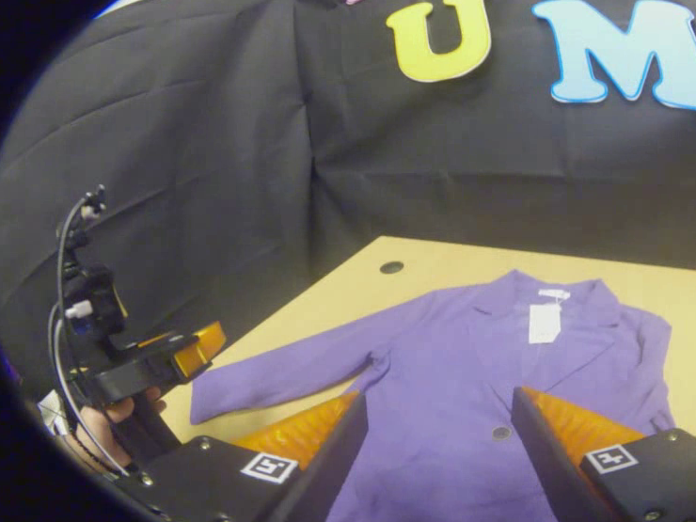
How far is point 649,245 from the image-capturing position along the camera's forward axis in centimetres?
34.3

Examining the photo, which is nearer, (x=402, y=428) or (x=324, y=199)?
(x=402, y=428)

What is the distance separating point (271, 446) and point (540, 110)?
2.077 ft

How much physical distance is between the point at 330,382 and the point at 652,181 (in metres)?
0.628

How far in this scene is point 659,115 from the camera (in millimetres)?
231

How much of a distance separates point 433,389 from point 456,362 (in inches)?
2.17

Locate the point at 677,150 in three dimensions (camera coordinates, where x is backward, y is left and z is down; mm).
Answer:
(-232, -514, -220)

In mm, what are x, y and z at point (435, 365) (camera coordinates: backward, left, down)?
(-349, -105, 151)

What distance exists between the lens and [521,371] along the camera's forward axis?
0.292 meters

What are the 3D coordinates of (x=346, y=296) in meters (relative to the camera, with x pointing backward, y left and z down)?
(-0.573, 0.004, 0.077)

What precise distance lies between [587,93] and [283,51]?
0.926 meters

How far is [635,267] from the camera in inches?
14.35

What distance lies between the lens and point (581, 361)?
0.262 m

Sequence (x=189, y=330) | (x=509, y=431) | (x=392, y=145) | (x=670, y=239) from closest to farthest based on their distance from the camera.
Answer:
(x=509, y=431) → (x=670, y=239) → (x=392, y=145) → (x=189, y=330)

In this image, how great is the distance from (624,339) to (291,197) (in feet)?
3.352

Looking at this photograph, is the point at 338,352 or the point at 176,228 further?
the point at 176,228

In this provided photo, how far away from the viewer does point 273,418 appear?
333mm

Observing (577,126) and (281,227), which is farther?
(281,227)

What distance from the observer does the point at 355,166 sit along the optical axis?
0.842 meters

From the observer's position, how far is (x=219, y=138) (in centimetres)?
82.0

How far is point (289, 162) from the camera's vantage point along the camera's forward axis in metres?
0.978

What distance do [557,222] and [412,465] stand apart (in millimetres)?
535

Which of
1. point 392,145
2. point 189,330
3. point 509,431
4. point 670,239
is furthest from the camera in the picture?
point 189,330
